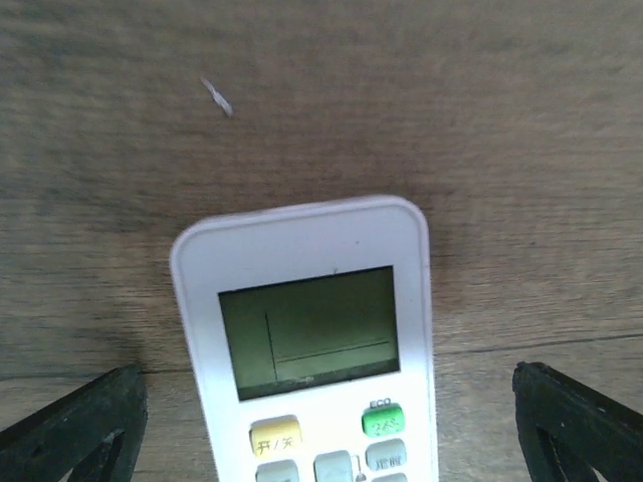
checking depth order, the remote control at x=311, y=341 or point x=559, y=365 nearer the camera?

the remote control at x=311, y=341

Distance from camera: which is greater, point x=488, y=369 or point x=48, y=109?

point x=488, y=369

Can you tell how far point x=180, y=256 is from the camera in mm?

79 mm

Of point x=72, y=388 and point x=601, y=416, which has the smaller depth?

point x=601, y=416

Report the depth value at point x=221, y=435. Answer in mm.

88 mm

